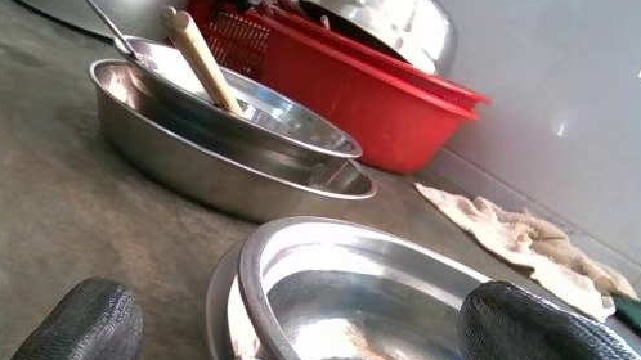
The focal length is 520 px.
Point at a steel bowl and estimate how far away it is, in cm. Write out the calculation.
Position in the image: (260, 189)
Endpoints: (98, 103), (341, 209)
Span in pixels = √((341 − 98)² + (209 − 103)²) = 265 px
Actual span ≈ 14.2 cm
Depth = focal length × actual span ÷ span in pixels = 520 × 14.2 ÷ 265 = 27.9 cm
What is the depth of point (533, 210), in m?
0.625
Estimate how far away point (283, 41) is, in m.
0.547
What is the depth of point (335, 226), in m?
0.196
